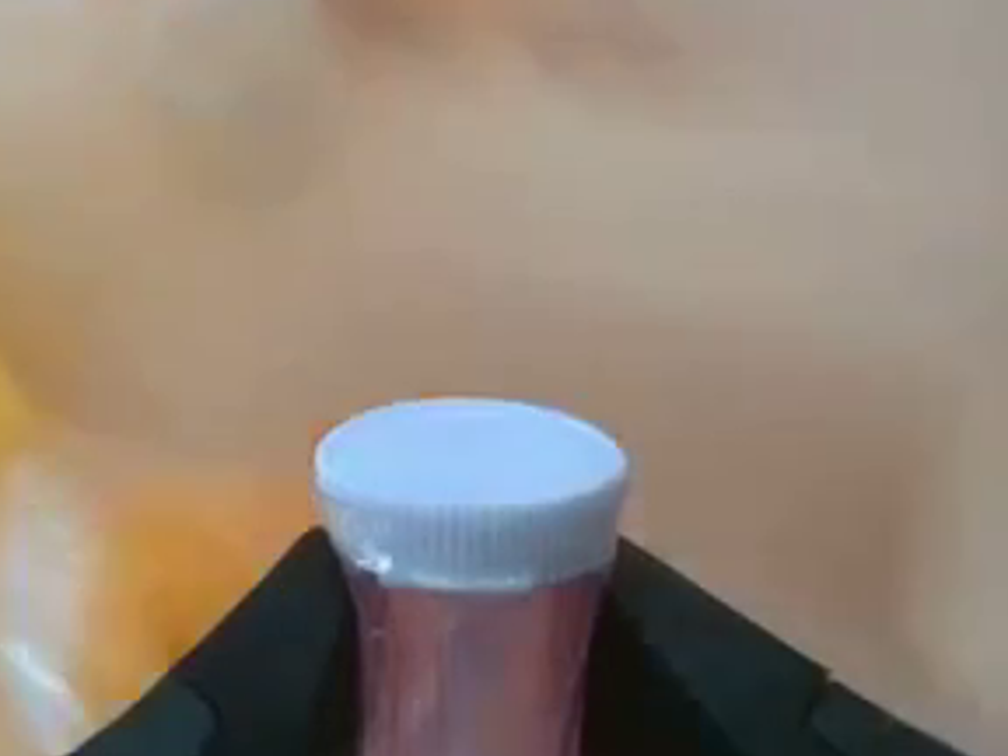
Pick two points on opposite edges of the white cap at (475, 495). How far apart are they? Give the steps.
Physical size ~ 2.5 cm
Edge pixels: (320, 495), (621, 495)
Size in the image = 621 - 320 = 301 px
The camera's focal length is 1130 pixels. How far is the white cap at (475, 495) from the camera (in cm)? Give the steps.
Distance = focal length * physical size / size in the image = 1130 * 2.5 / 301 = 9.4 cm
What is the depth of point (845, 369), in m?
0.174
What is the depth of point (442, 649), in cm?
9.5
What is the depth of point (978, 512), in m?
0.157
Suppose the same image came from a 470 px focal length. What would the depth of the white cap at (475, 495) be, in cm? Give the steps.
Distance = focal length * physical size / size in the image = 470 * 2.5 / 301 = 3.9 cm
